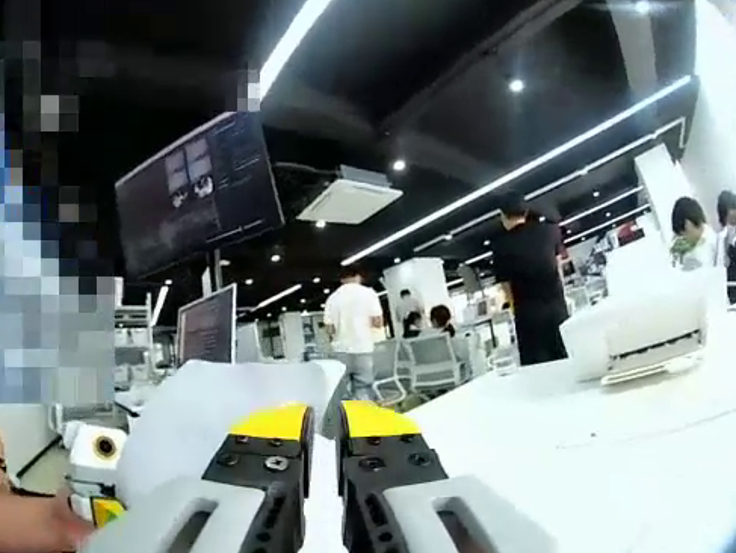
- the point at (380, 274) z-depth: 587 cm
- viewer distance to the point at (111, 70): 140 cm
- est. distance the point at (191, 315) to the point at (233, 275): 469 cm
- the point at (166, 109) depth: 201 cm
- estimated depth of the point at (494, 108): 283 cm
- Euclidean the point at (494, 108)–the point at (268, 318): 457 cm
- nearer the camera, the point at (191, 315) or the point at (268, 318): the point at (191, 315)
